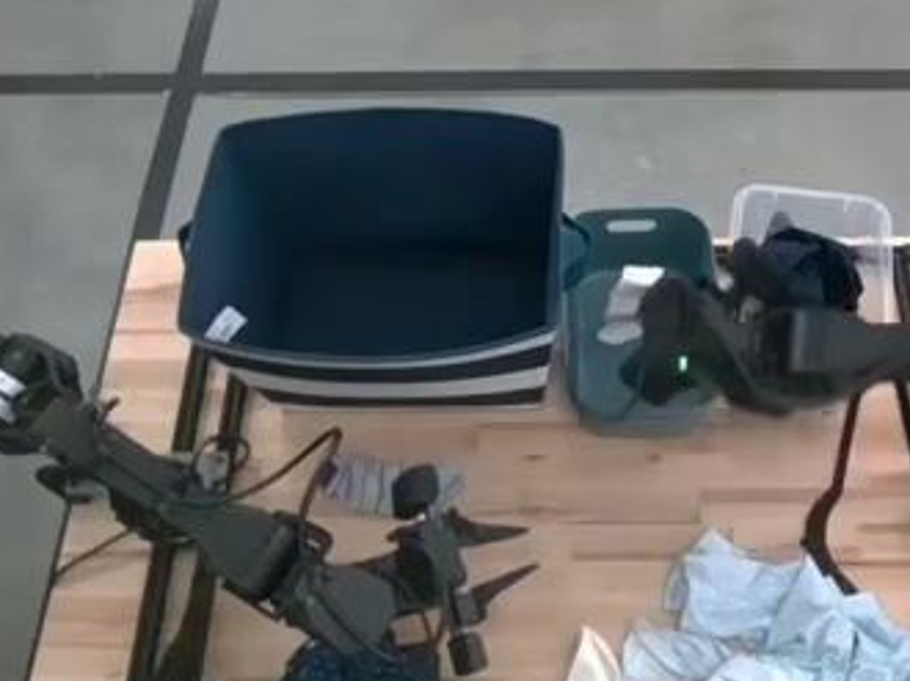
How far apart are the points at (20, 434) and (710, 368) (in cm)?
54.3
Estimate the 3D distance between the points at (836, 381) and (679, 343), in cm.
13.1
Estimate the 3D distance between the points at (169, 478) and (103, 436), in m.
0.057
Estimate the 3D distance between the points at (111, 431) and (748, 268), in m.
0.574
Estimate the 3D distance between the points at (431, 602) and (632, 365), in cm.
31.2
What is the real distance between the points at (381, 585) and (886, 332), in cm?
46.5
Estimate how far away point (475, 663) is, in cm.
72.0
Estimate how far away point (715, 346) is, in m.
0.742
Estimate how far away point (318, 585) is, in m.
0.647
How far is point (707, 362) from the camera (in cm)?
74.6
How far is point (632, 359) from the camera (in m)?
0.888
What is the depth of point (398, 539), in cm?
71.6
